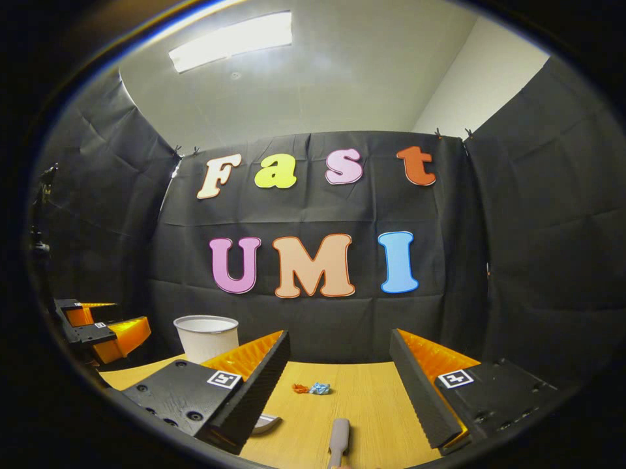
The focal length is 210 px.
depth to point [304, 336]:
109 cm
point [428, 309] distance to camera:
103 cm
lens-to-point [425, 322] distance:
100 cm
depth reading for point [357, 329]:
106 cm
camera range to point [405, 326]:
102 cm
